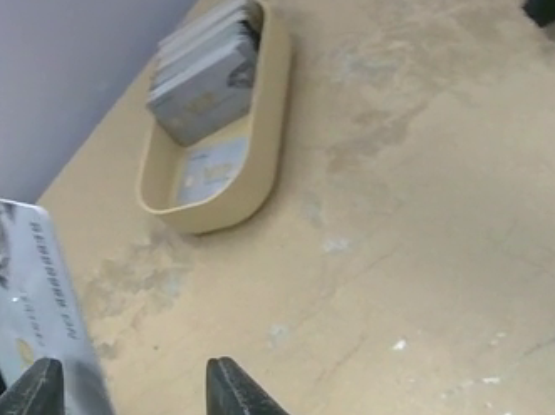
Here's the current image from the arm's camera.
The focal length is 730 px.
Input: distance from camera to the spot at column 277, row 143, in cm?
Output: 54 cm
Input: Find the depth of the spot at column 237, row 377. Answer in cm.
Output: 13 cm
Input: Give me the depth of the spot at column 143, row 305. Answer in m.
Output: 0.55 m
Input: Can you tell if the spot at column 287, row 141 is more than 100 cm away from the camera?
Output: no
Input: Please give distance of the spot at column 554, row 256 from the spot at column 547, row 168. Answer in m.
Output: 0.05 m
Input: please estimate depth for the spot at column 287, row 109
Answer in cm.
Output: 57 cm
